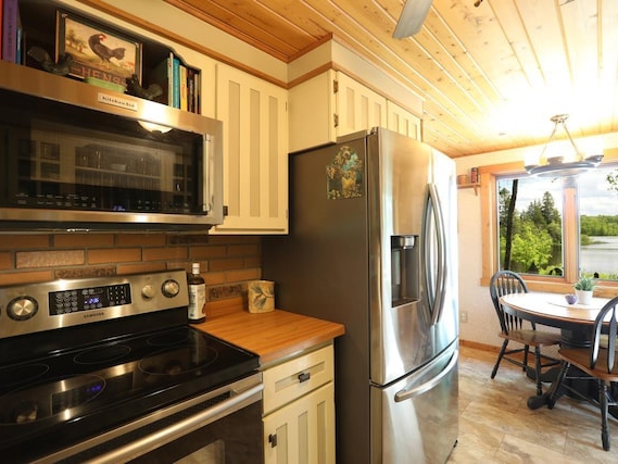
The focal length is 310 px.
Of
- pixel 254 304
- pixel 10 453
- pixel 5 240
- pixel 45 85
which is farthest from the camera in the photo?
pixel 254 304

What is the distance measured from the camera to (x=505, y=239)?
3790 mm

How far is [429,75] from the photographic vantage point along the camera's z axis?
1.93 metres

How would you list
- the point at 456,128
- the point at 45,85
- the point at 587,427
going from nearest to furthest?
1. the point at 45,85
2. the point at 587,427
3. the point at 456,128

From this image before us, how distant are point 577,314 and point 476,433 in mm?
1146

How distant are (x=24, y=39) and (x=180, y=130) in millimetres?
529

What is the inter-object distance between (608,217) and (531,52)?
254cm

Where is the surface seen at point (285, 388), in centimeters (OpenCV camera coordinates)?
(-9, 61, 121)

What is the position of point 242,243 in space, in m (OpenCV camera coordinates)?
(-0.39, 0.07, 1.84)

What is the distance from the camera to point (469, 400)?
258cm

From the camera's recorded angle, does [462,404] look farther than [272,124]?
Yes

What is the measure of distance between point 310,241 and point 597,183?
3452 mm

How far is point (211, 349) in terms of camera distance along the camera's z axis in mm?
1178

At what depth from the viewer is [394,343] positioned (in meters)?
1.39

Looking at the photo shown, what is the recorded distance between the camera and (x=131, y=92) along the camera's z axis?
1.16m

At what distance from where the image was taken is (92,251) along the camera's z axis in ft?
4.26

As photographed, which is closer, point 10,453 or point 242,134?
point 10,453

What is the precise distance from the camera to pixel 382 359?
4.40 feet

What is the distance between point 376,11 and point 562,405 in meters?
3.16

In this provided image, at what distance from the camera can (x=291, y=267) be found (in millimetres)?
1721

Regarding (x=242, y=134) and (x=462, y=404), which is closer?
(x=242, y=134)

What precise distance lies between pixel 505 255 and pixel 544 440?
220cm

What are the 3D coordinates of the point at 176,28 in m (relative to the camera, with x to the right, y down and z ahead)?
(-0.54, -0.83, 1.27)
